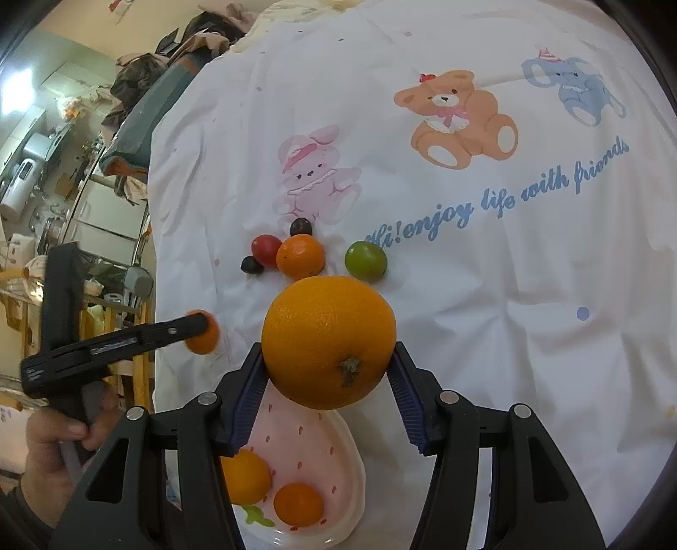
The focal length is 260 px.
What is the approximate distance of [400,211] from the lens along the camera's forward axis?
204 mm

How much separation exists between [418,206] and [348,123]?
5.72 inches

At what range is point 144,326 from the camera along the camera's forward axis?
0.479ft

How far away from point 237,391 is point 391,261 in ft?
0.509

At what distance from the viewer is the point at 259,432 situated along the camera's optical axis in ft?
0.747

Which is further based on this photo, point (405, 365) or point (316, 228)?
point (316, 228)

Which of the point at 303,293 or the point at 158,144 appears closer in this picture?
the point at 303,293

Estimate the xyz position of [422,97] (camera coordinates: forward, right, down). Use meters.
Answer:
(0.208, 0.097, -0.190)

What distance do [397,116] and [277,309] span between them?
23.4cm

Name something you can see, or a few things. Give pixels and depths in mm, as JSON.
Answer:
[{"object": "white cloth", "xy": [487, 296], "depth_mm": 154}, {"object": "large orange", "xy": [328, 341], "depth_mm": 92}]

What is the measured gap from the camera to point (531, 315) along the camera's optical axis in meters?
0.134

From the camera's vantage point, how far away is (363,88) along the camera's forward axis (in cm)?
25.7

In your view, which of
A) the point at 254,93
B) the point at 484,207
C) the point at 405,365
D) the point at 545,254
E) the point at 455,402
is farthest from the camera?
the point at 254,93

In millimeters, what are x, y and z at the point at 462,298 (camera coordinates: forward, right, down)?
(162, 91, 12)

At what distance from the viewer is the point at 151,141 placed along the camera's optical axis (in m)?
0.406

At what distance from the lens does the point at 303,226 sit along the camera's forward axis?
25.7 centimetres

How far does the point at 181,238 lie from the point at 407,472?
1.367 ft

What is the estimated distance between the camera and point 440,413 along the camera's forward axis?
67 millimetres
